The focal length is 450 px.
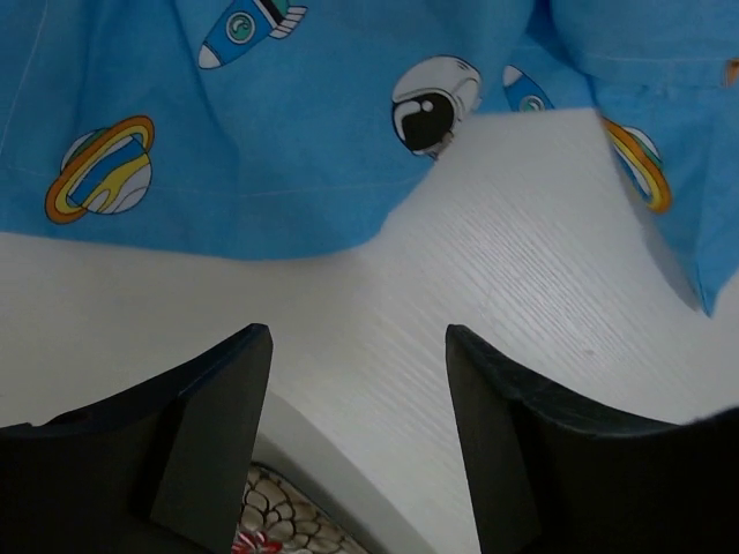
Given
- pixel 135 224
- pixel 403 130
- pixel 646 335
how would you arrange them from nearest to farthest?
pixel 403 130
pixel 135 224
pixel 646 335

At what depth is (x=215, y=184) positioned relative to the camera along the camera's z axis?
20.2 centimetres

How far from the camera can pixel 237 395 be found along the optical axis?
0.373 ft

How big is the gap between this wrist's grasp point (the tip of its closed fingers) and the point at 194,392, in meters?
0.068

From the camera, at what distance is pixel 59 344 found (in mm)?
215

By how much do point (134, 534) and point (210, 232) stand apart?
0.154 m

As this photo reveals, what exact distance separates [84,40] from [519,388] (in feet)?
0.702

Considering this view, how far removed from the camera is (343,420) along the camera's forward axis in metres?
0.228

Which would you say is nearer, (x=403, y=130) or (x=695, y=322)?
(x=403, y=130)

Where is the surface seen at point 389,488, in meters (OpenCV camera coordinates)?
(0.009, 0.108, 0.236)

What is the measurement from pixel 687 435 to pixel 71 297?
24.2 centimetres

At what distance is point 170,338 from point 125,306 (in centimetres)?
2.6

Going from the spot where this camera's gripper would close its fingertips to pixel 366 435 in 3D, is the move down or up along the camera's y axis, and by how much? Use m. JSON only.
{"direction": "down", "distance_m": 0.061}

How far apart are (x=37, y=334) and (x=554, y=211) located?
254 millimetres

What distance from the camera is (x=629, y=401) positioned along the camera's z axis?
23.3 centimetres

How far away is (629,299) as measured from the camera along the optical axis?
223 mm

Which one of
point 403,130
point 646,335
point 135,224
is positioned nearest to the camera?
point 403,130

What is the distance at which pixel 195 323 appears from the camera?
21.6 centimetres

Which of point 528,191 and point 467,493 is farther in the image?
point 467,493

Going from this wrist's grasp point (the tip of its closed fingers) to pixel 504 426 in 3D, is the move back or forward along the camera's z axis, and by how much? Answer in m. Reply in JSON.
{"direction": "back", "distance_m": 0.066}

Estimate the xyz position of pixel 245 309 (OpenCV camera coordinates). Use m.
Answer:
(-0.061, 0.013, 0.216)

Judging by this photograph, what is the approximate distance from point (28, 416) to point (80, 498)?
215 millimetres

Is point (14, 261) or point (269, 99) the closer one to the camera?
point (269, 99)

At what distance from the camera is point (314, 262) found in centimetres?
21.3

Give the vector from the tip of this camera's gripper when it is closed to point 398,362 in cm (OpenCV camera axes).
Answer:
(1.9, 2.3, 7.4)

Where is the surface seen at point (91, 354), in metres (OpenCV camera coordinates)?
(-0.136, 0.035, 0.217)

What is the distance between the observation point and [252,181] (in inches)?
7.71
